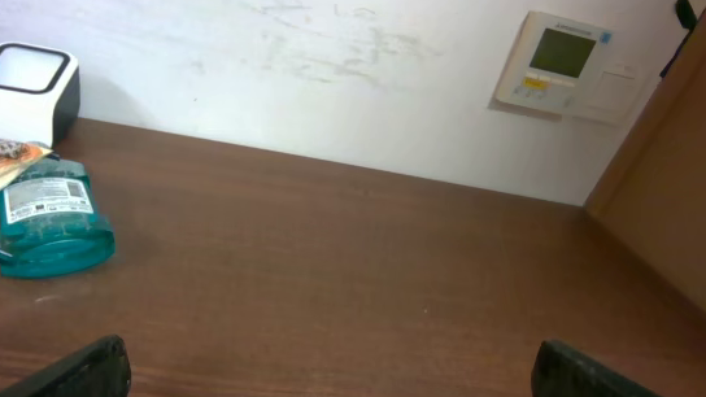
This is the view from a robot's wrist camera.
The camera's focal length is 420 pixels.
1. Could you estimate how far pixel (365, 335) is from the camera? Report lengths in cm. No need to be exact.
It's roughly 34 centimetres from the lens.
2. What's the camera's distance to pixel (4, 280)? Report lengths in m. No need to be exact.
0.29 metres or so.
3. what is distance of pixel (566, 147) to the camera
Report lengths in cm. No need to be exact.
70 centimetres or so.
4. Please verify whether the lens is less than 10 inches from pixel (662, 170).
no
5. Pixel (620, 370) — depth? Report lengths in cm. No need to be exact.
39 centimetres.
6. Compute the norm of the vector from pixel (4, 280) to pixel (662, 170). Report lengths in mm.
They're about 790 millimetres apart.
